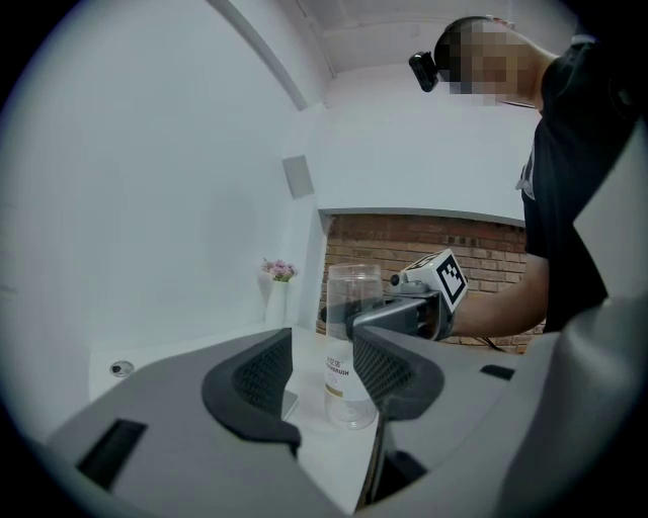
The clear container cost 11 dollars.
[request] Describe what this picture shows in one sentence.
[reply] A person in a dark short-sleeved top uses a hand-held gripper with a black-and-white marker cube at a clear container on a white table, with pink flowers in a white vase and a brick wall behind.
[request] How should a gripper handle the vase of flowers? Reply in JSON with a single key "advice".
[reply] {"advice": "Grip the body of the white vase gently, below the blooms, and keep it upright so it doesn't tip over."}
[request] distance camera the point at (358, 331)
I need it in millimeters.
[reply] 90mm
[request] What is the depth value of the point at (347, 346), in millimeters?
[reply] 142mm
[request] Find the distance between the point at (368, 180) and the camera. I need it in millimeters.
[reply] 757mm
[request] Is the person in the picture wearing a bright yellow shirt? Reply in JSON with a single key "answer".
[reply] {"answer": "no"}
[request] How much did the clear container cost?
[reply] 11 dollars
